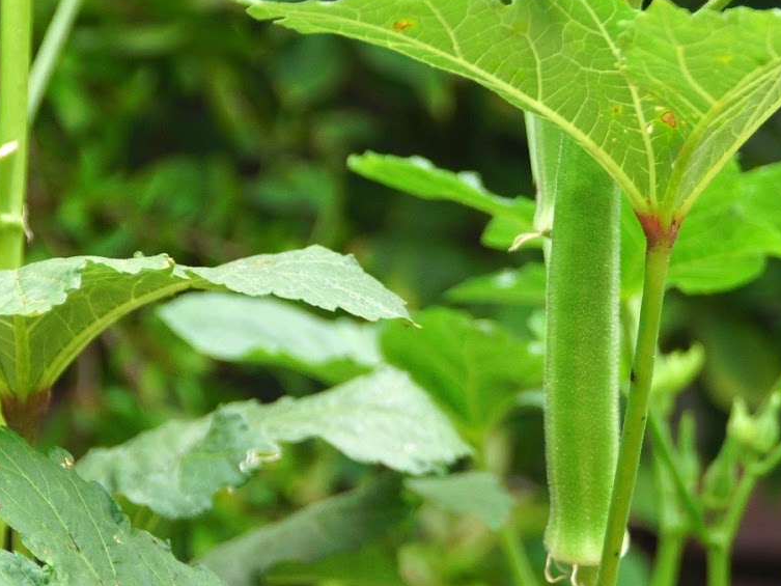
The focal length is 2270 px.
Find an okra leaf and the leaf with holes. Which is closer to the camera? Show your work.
Okra leaf: pixel (26, 299), depth ≈ 73.5 cm
Leaf with holes: pixel (261, 431), depth ≈ 95.1 cm
Compare the depths: 73.5 < 95.1
Closer: okra leaf
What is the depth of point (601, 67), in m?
0.74
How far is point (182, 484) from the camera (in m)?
0.89
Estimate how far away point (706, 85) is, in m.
0.73
